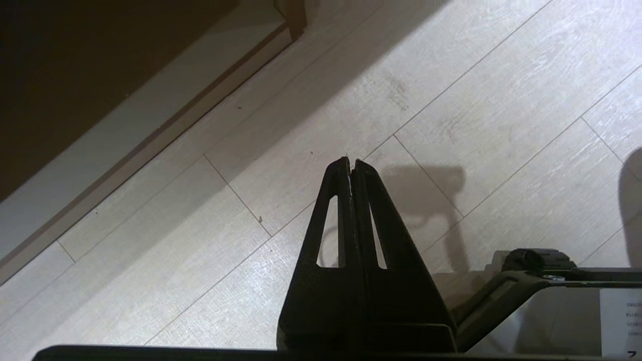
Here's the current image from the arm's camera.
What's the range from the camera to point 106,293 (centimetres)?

58.8 centimetres

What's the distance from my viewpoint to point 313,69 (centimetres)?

60.0 centimetres

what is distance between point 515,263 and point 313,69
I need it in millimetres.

478 millimetres

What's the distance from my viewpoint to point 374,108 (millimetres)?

597 millimetres

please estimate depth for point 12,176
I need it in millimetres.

522 millimetres

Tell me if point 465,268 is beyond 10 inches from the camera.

yes

